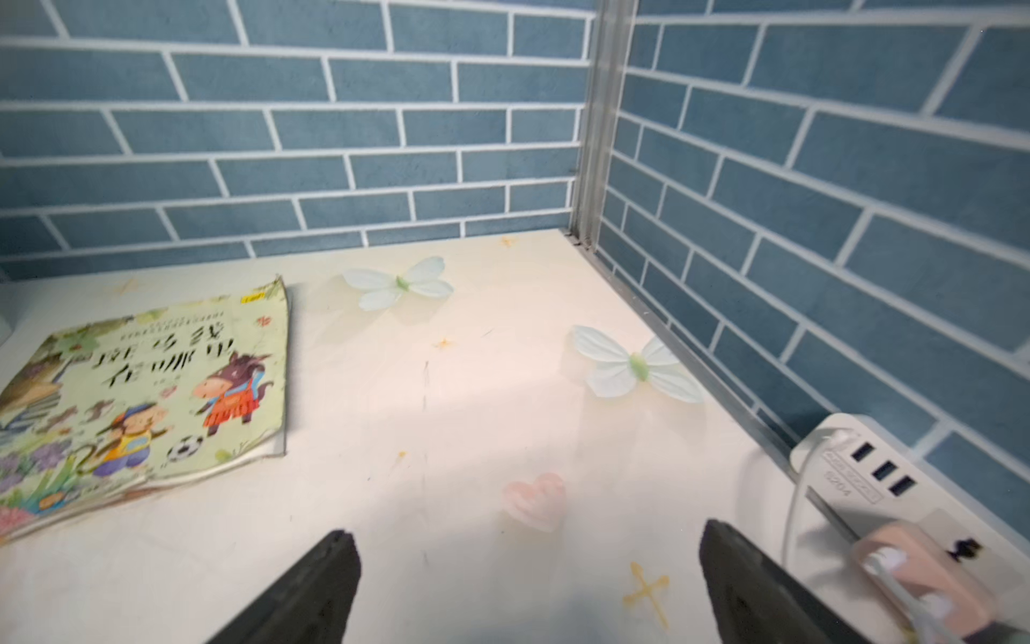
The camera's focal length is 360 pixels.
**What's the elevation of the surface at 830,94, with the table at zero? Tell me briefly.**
Its height is 7in.

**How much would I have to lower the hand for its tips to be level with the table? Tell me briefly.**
The tips are 4in up.

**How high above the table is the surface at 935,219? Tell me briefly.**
Its height is 6in.

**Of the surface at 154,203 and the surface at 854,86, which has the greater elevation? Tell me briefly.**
It's the surface at 854,86.

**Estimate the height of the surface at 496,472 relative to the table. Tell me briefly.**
Its height is 0in.

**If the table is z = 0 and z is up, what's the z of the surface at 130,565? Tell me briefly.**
Its height is 0in.

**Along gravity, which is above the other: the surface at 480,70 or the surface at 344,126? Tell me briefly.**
The surface at 480,70 is higher.

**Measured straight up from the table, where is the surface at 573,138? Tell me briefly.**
It's 4in up.

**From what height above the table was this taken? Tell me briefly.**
The camera is at 8in.

